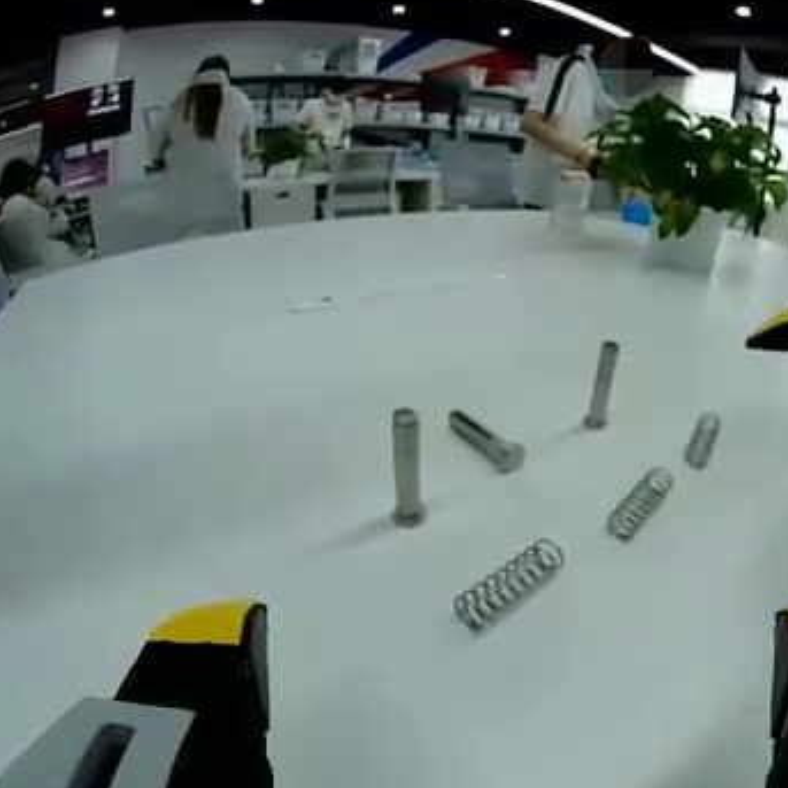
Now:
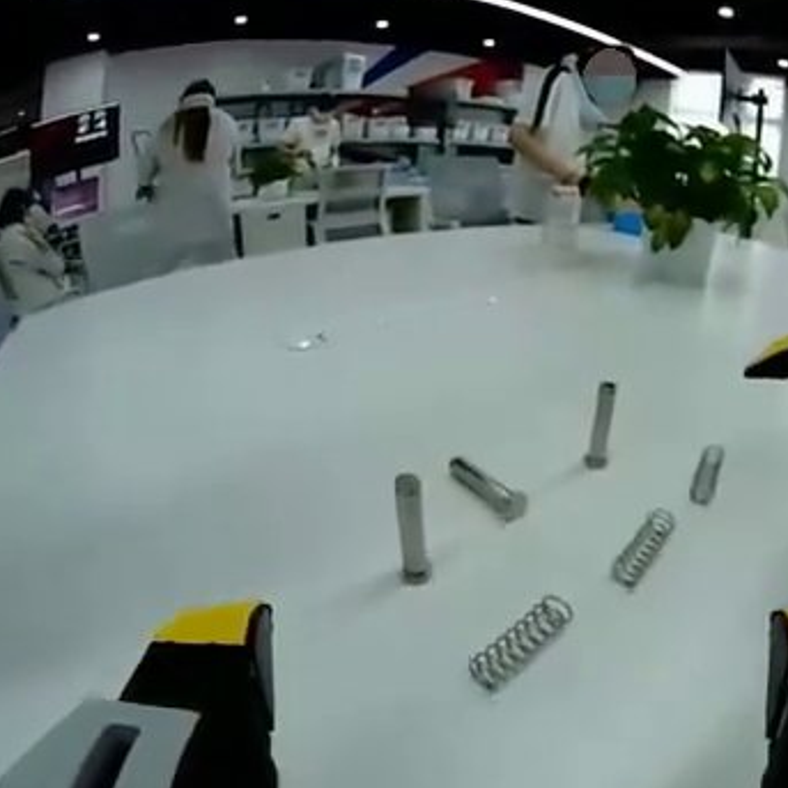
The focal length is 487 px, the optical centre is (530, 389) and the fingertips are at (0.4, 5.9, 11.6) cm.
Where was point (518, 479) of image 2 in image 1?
[517, 434]
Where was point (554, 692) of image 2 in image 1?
[544, 637]
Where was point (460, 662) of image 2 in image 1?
[446, 601]
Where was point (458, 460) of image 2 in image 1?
[457, 413]
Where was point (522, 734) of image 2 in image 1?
[508, 676]
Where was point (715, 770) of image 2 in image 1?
[718, 761]
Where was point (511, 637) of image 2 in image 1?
[500, 577]
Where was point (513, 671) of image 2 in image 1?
[501, 612]
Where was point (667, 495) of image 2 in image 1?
[664, 456]
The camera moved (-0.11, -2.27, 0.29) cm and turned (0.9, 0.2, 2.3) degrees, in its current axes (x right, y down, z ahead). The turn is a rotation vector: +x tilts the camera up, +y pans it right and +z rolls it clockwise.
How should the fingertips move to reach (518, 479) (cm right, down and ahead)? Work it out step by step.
In image 1: (517, 434)
Lens distortion: small
Without the rotation = (517, 434) rotated by (-0.9, -0.2, -2.3) degrees = (517, 442)
Parallax in y = 442 − 479 = -37 px
Pixels from centre = 442 − 389 = 53 px
Depth = (focal length × move down − pixels from centre × move ahead) / parallax = (487 × (-2.27) − 53 × 0.29) / (-37) = (-1105.49 − 15.37) / (-37) = -1120.86 / (-37) = 30.3 cm
Right of the camera = (x − centre x) × depth / focal length = (518 − 530) × 30.3 / 487 = -0.7 cm
Down from the camera = (y − centre y) × depth / focal length = (479 − 389) × 30.3 / 487 = 5.6 cm
From the fingertips = (right, down, depth) − fingertips = (-0.7, 5.6, 30.3) − (0.4, 5.9, 11.6) = (-1.1, -0.3, 18.7) cm
Between the fingers? no
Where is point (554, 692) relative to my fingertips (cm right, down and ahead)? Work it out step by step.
In image 1: (544, 637)
Lens distortion: too large to triangulate
Estimated depth ≈ 17.3 cm
Right of the camera ≈ 1.0 cm
Down from the camera ≈ 12.5 cm
From the fingertips = (right, down, depth) − fingertips = (1.0, 12.5, 17.3) − (0.4, 5.9, 11.6) = (0.6, 6.6, 5.7) cm
Between the fingers? no
